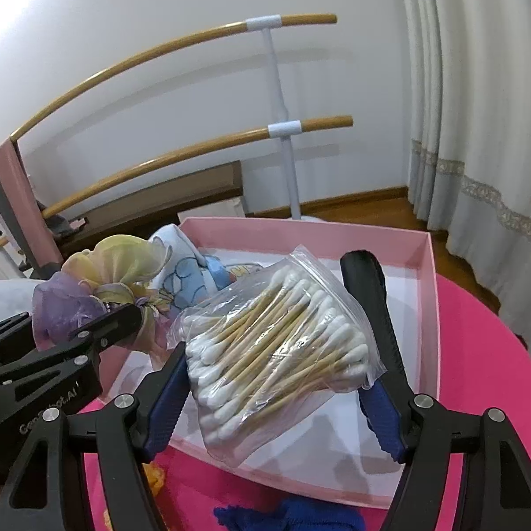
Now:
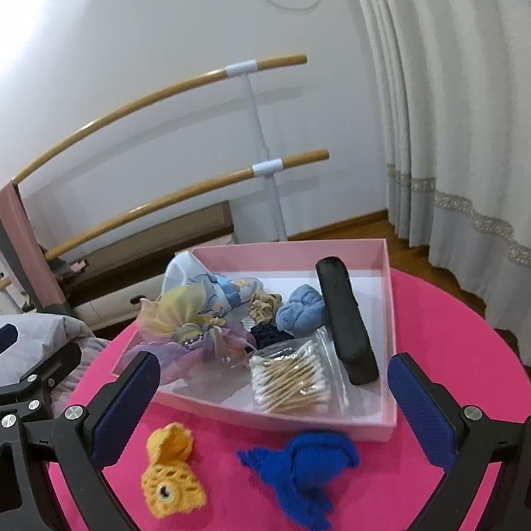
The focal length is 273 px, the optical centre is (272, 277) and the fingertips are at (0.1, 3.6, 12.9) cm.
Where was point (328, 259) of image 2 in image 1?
[358, 254]
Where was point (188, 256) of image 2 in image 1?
[174, 232]
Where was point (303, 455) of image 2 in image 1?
out of view
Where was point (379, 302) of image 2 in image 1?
[413, 314]
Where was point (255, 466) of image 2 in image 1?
out of view
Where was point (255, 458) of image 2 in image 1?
[237, 523]
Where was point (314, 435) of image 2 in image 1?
[315, 508]
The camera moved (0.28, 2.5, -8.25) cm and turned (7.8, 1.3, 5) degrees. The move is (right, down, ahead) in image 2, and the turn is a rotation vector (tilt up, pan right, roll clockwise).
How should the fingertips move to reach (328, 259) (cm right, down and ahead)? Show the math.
Match in image 1: (358, 254)
Lens distortion: small
Without the rotation = (358, 254) rotated by (-7.8, -1.3, -5) degrees = (350, 284)
Parallax in y = 284 − 259 = 25 px
Pixels from centre = 284 − 277 = 7 px
Depth = (focal length × move down − pixels from centre × move ahead) ÷ parallax = (273 × 2.5 − 7 × (-8.25)) ÷ 25 = (682.5 − (-57.75)) ÷ 25 = 740.25 ÷ 25 = 29.6 cm
Right of the camera = (x − centre x) × depth ÷ focal length = (328 − 272) × 29.6 ÷ 273 = 6.1 cm
Down from the camera = (y − centre y) × depth ÷ focal length = (259 − 277) × 29.6 ÷ 273 = -2.0 cm
From the fingertips = (right, down, depth) − fingertips = (6.1, -2.0, 29.6) − (0.1, 3.6, 12.9) = (6.0, -5.6, 16.7) cm
Would closing now pinch that exact spot? no
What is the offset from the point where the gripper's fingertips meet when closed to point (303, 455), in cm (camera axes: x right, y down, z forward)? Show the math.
Match in image 1: out of view, so can't triangulate
Depth ≈ 16.1 cm
Right of the camera ≈ 2.2 cm
Down from the camera ≈ 12.5 cm
From the fingertips = (right, down, depth) − fingertips = (2.2, 12.5, 16.1) − (0.1, 3.6, 12.9) = (2.1, 8.9, 3.2) cm
Would closing now pinch that exact spot? no
